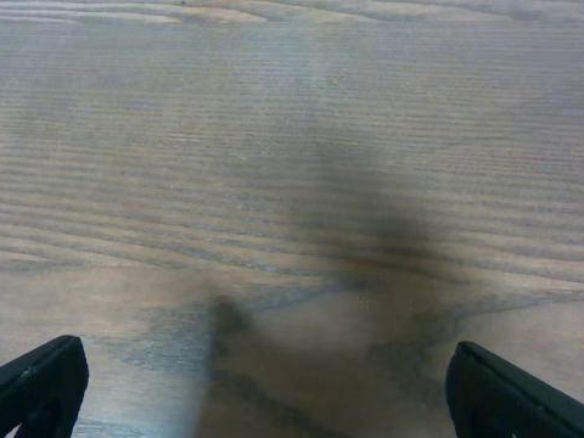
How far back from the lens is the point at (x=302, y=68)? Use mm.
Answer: 247mm
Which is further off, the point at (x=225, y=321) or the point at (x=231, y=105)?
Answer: the point at (x=231, y=105)
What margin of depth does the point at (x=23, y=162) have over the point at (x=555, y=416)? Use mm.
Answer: 154mm
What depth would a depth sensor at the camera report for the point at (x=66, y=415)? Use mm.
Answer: 84mm
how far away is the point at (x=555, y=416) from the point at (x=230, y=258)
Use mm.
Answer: 146mm
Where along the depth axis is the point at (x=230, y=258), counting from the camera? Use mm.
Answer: 191mm
